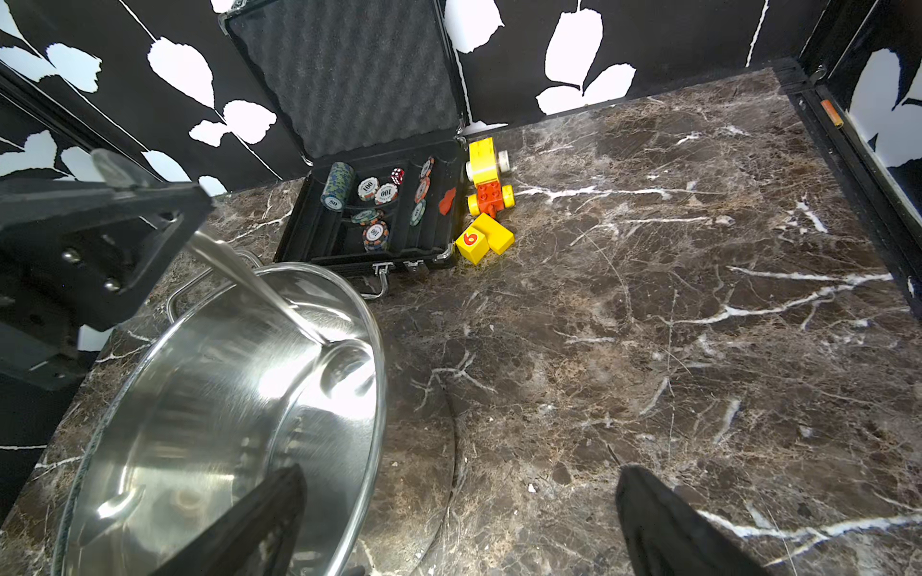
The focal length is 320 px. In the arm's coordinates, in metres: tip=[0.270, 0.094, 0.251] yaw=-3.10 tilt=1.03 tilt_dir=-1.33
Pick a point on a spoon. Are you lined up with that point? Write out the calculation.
Spoon: at (259, 289)
Going straight down, the gripper lands at: (542, 494)
Gap right in the image ≈ -0.199 m
Gap up in the image ≈ 0.137 m
Image right, in the arm's axes = (cos(yaw), sin(yaw)) = (cos(-3.10), sin(-3.10)) = (-0.999, -0.042)
Image up, in the arm's axes = (-sin(yaw), cos(yaw)) = (0.042, -0.999)
Move = gap right × image right + gap up × image up = -0.199 × (-0.999, -0.042) + 0.137 × (0.042, -0.999) = (0.205, -0.129) m
Target = tip + move = (0.270, 0.094) + (0.205, -0.129) = (0.475, -0.035) m
Distance to move = √(0.205² + (-0.129)²) = 0.242 m
Lined up (within 0.02 m)? 0.242 ≥ 0.02, so no
